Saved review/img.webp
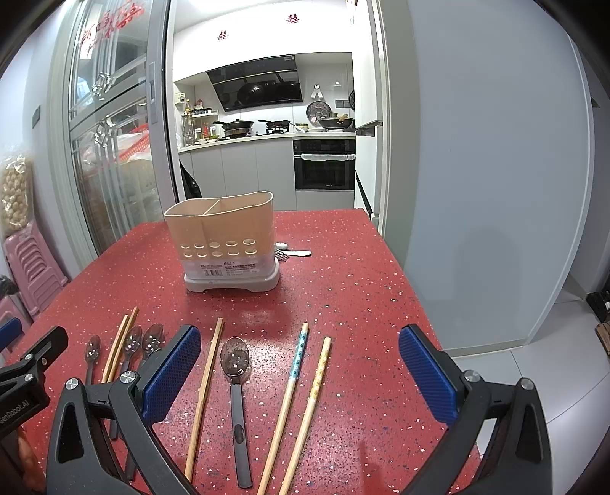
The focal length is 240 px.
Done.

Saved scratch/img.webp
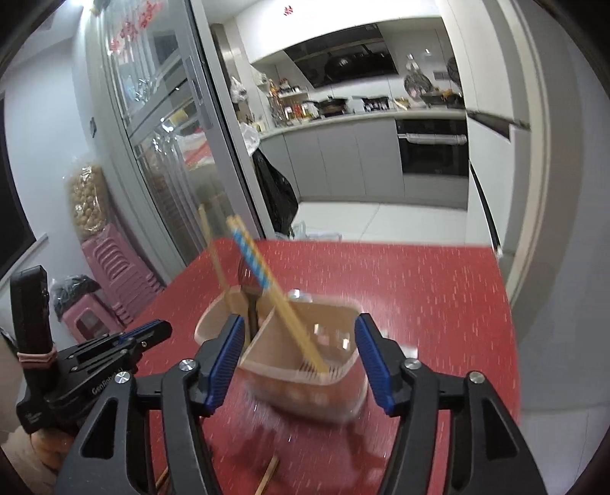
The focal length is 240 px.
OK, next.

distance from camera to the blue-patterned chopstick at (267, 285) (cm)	21.8
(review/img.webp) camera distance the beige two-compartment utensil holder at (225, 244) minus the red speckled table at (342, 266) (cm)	-8.9
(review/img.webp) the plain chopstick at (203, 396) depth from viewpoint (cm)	19.1
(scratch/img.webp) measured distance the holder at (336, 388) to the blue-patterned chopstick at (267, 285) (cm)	11.2
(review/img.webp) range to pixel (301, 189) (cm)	202.1
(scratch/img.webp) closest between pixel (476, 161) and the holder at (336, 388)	holder at (336, 388)
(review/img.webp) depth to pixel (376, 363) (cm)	22.4
